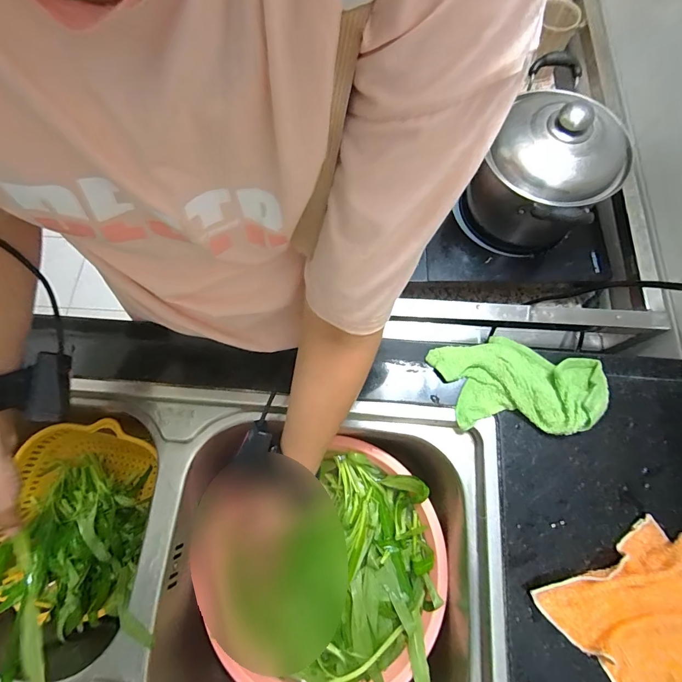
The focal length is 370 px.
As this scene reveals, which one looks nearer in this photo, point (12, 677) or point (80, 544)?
point (12, 677)

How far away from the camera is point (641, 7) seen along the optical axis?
1.925 feet

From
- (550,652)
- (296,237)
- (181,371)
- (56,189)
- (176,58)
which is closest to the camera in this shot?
(176,58)

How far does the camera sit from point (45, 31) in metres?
0.142

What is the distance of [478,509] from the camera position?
0.415 meters

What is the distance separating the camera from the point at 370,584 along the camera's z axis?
468 millimetres

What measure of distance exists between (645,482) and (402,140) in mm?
457

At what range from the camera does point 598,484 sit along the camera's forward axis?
1.331 ft

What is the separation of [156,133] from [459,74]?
141 millimetres

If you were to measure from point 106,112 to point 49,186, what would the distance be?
6.7 centimetres

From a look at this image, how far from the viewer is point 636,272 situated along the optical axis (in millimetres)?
527

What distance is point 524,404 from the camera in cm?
42.2

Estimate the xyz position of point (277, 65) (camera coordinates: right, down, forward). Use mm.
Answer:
(-26, -112, 151)

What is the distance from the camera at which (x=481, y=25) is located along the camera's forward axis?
0.454ft

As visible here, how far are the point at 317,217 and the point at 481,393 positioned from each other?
299 millimetres

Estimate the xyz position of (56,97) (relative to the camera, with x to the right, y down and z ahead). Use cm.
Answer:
(-12.1, -10.3, 15.8)

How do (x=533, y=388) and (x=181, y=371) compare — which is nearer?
(x=533, y=388)

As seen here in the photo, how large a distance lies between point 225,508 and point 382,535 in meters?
0.217

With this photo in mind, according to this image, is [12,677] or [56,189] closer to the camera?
[56,189]

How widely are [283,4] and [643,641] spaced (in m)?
0.557

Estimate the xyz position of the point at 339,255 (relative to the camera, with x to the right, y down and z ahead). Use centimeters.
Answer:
(-0.1, -5.6, 24.1)

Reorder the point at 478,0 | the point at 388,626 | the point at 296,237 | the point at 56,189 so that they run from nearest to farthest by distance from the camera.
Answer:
1. the point at 478,0
2. the point at 56,189
3. the point at 296,237
4. the point at 388,626

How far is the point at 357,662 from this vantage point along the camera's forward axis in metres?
0.456
